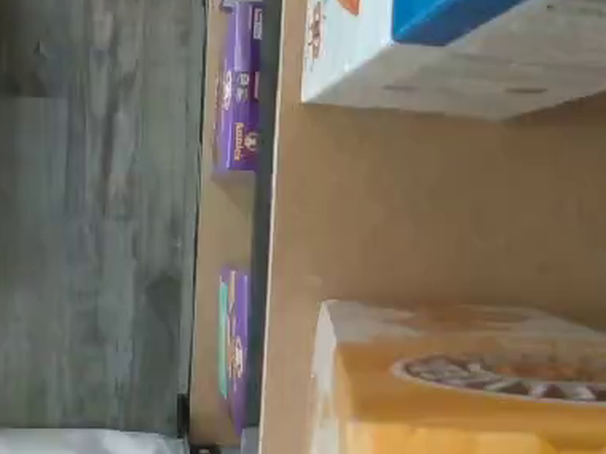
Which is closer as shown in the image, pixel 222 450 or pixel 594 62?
pixel 594 62

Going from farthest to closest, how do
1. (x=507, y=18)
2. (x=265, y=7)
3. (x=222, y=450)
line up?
(x=222, y=450) > (x=265, y=7) > (x=507, y=18)

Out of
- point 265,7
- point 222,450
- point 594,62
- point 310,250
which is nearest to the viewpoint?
point 594,62

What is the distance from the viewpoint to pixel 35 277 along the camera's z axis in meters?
1.022

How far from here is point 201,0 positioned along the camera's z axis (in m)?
1.043

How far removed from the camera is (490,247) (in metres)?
0.343

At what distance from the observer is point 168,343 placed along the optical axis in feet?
3.427

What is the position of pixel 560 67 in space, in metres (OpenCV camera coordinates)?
(0.060, -0.037, 0.219)

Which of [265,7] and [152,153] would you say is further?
[152,153]

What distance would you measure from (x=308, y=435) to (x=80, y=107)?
30.15 inches

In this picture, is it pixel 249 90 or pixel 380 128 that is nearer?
pixel 380 128

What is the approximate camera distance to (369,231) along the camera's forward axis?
0.337 meters

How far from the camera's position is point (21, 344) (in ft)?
3.350

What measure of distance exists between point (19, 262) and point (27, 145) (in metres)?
0.121

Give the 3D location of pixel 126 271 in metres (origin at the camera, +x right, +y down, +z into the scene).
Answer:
(-0.187, 0.047, 1.036)

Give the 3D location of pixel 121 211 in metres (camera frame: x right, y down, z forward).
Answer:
(-0.192, -0.017, 1.034)

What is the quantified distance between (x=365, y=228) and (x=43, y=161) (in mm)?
748

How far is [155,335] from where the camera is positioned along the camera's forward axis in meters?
1.042

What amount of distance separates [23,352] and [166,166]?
24.2 cm

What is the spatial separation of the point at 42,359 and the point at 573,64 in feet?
2.929

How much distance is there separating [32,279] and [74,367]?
0.101m

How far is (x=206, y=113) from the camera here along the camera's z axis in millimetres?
979

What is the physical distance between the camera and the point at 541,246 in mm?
346
